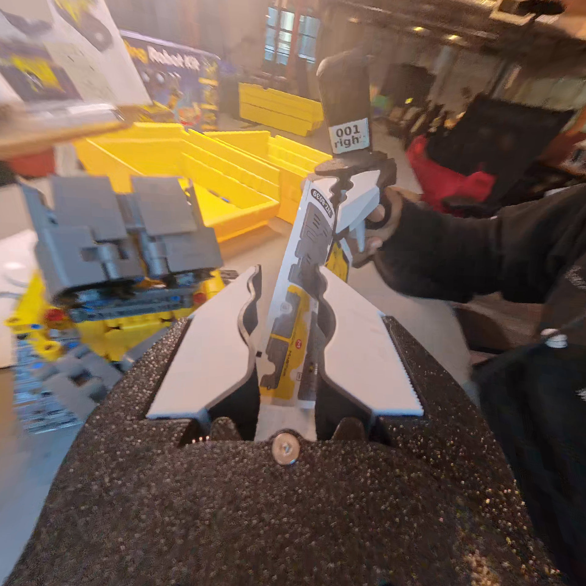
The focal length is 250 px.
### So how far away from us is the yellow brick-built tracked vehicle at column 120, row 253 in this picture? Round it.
approx. 12 centimeters

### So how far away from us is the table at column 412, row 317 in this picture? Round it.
approx. 37 centimeters

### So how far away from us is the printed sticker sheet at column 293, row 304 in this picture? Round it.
approx. 14 centimeters

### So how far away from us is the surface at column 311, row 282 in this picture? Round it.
approx. 15 centimeters

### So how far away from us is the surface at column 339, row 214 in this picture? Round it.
approx. 18 centimeters

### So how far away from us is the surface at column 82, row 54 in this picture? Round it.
approx. 24 centimeters

